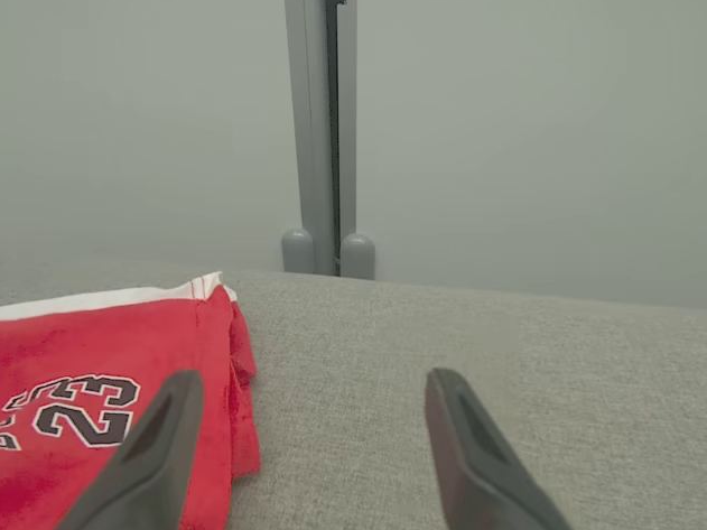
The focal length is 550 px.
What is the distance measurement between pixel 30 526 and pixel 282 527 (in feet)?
0.243

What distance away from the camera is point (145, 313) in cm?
24.2

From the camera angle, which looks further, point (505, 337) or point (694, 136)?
point (694, 136)

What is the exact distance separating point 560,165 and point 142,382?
0.480m

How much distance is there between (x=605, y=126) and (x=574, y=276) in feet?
0.524

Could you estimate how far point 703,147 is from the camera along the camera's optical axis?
0.538m

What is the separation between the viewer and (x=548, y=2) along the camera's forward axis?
0.507 meters

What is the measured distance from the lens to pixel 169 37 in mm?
579

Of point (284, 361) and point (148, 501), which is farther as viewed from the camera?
point (284, 361)

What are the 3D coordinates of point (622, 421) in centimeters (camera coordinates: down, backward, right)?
(6.2, -21.9, 10.5)

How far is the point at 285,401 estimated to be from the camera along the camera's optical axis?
221mm

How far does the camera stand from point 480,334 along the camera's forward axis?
27.4 cm

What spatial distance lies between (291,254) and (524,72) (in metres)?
0.312

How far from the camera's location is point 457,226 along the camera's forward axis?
62.1 centimetres

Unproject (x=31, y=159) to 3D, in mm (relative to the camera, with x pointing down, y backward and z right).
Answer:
(-133, -679, -405)

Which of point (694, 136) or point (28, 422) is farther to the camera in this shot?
point (694, 136)

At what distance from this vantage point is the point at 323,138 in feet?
2.001

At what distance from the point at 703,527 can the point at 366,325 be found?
157mm

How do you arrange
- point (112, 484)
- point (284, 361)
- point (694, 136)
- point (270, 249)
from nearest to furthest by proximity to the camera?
point (112, 484) < point (284, 361) < point (694, 136) < point (270, 249)

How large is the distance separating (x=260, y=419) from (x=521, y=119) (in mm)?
442

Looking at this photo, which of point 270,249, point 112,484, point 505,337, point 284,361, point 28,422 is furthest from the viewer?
point 270,249

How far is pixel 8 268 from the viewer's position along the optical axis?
33.8cm

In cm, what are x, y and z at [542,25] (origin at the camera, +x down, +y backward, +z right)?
(-20.4, -51.6, 16.0)
